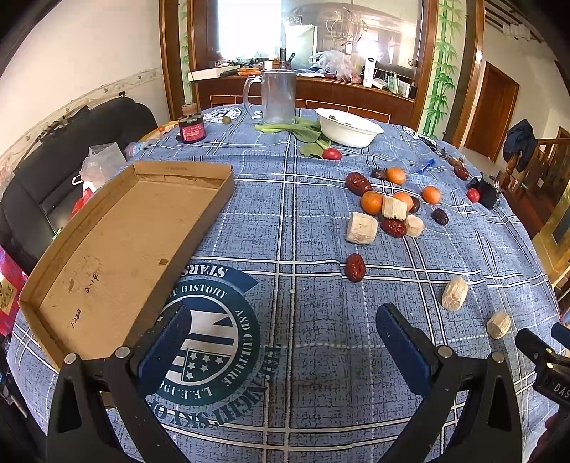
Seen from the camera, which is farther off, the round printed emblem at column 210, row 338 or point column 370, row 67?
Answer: Point column 370, row 67
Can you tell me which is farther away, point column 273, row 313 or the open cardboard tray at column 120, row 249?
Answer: The open cardboard tray at column 120, row 249
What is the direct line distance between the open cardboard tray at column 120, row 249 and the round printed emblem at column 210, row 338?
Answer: 163 mm
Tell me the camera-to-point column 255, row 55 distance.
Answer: 949 mm
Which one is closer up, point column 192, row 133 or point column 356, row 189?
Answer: Point column 356, row 189
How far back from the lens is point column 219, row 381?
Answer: 137 mm
